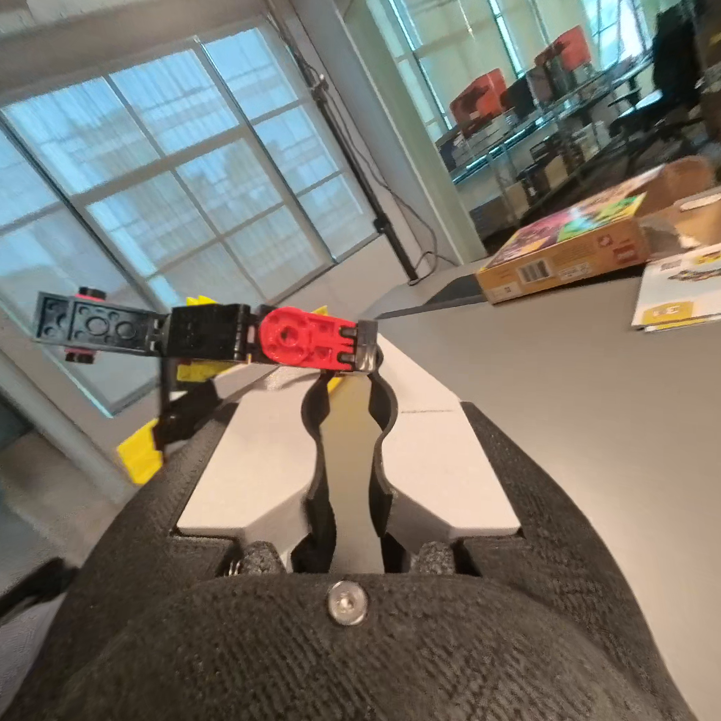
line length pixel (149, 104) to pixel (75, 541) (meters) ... 3.165
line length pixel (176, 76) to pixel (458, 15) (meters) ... 3.322
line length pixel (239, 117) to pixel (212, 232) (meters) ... 1.028
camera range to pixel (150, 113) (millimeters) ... 2608
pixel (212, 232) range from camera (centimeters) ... 281.2
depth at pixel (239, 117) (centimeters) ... 291.5
